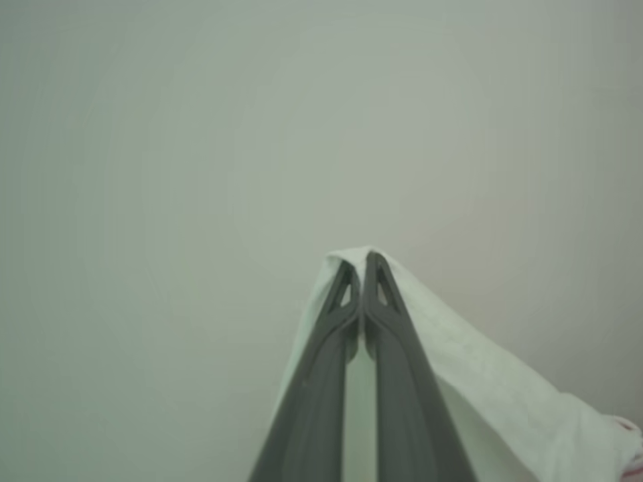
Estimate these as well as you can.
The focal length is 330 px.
does the pale wall seen at (195,134) sit further than 490 millimetres away from the lens -> No.
How far into the scene is the surface at (298,59), counting from the camera? A rough figure will do. Write numbers in words. -> Three hundred seventy-two millimetres.
How far back from the lens is the surface at (36,416)? A rough figure will do. Write numbers in words. -> Three hundred twenty-nine millimetres.
Distance of the surface at (287,290) from the lens? A rough figure will do. Write numbers in words. -> Three hundred sixty-seven millimetres.
If I'm looking through this camera, how far away is the surface at (177,40)? A rough figure will do. Write numbers in words. -> Three hundred fifty-one millimetres.
the depth at the surface at (287,77)? A rough figure will do. Write numbers in words. -> Three hundred seventy-three millimetres.
